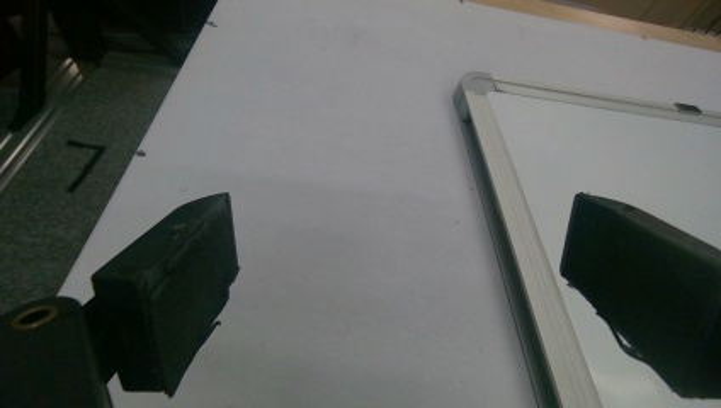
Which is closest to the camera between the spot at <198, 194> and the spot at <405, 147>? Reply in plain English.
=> That's the spot at <198, 194>.
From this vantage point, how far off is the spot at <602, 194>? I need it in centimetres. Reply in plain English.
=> Looks like 20.5 cm.
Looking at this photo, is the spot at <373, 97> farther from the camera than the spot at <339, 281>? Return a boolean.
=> True
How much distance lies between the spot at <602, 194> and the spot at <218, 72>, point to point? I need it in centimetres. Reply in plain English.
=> I get 23.2 cm.
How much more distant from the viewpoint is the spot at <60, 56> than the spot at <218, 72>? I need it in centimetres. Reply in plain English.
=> That's about 99.2 cm.
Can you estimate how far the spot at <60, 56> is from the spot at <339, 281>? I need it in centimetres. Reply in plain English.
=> Around 153.8 cm.
